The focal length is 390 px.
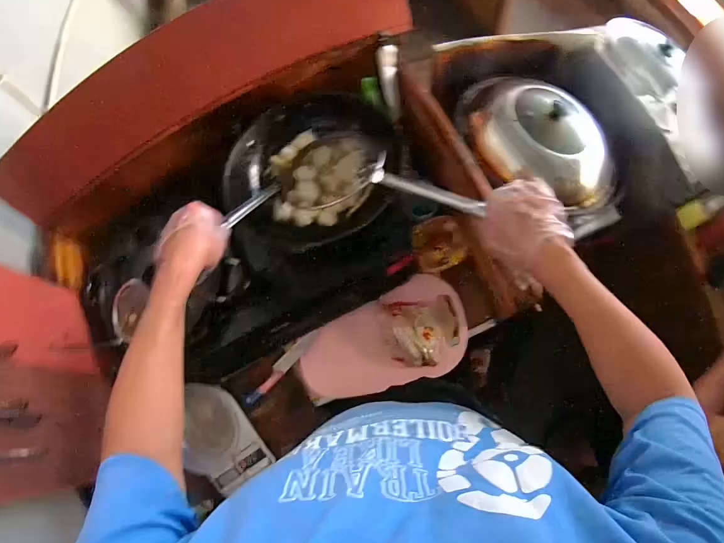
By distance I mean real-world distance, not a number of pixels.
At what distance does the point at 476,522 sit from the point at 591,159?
655 mm

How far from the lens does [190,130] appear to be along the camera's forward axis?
67.0 cm

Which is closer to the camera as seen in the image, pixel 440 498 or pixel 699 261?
pixel 440 498

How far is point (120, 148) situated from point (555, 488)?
33.66 inches

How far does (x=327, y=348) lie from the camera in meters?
0.76

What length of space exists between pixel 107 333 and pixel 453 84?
32.30 inches

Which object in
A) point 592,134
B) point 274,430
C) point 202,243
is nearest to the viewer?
point 202,243

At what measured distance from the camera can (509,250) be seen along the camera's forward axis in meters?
0.45

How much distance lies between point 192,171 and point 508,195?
0.58 m

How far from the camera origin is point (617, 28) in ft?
2.41

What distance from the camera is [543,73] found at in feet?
2.03

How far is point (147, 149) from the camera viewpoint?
661 mm

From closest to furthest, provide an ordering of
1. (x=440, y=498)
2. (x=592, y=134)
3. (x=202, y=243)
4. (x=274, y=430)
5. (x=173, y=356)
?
(x=440, y=498)
(x=173, y=356)
(x=202, y=243)
(x=592, y=134)
(x=274, y=430)

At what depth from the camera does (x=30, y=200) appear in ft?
1.94

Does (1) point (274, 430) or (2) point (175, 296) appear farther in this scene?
(1) point (274, 430)

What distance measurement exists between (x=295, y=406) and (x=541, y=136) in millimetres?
689

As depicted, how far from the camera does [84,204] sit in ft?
2.15

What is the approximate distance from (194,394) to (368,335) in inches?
14.55

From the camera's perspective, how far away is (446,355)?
0.75 metres

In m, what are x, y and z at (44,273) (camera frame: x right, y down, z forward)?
(-0.711, -0.021, 0.655)

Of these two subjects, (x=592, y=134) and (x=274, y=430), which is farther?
(x=274, y=430)

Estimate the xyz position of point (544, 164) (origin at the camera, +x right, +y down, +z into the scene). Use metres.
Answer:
(0.342, -0.210, 0.661)

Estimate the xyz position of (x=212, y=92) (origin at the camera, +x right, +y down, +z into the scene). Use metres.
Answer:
(-0.281, -0.346, 0.645)
